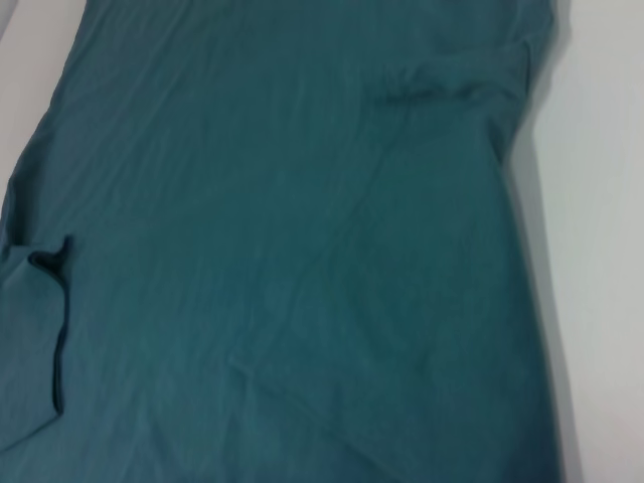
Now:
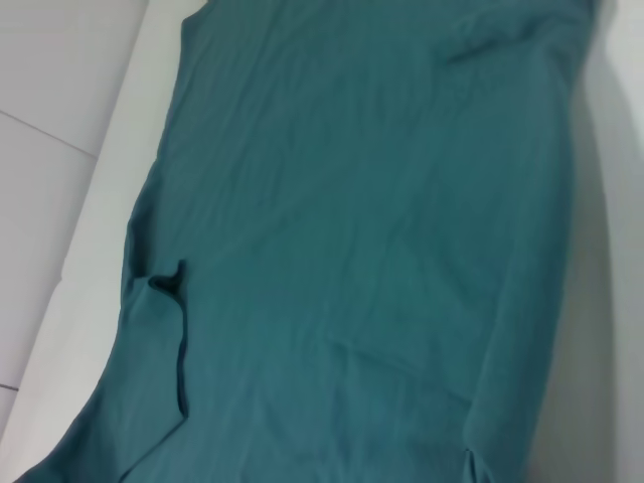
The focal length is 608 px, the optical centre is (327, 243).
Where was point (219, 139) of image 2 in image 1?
[125, 107]
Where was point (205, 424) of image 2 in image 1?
[82, 426]
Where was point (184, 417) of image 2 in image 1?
[58, 413]
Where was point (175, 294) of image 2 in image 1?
[58, 274]
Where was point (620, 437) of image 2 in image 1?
out of view
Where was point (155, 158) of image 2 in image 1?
[48, 108]
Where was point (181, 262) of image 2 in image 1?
[68, 237]
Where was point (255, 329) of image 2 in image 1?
[147, 333]
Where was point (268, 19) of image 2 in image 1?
out of view
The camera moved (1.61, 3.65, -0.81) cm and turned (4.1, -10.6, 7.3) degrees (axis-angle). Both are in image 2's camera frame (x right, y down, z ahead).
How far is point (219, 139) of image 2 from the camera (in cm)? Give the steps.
Match in image 1: (125, 107)
Lens distortion: small
With the camera's turn undone = (125, 107) rotated by (-4.1, 10.6, -7.3) degrees = (233, 175)
Shift in y = 175 - 139 = 36 px
Pixels from centre = 175 - 243 = -68 px
Depth = (focal length * move down - pixels from centre * move ahead) / shift = (608 * 3.65 - (-68) * (-0.81)) / 36 = (2219.2 - 55.08) / 36 = 2164.12 / 36 = 60.1 cm
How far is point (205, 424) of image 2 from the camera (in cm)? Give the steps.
Match in image 1: (82, 426)
Lens distortion: small
With the camera's turn undone = (82, 426) rotated by (-4.1, 10.6, -7.3) degrees = (227, 486)
Shift in y = 486 - 424 = 62 px
Pixels from centre = 486 - 243 = 243 px
Depth = (focal length * move down - pixels from centre * move ahead) / shift = (608 * 3.65 - 243 * (-0.81)) / 62 = (2219.2 - (-196.83)) / 62 = 2416.03 / 62 = 39.0 cm
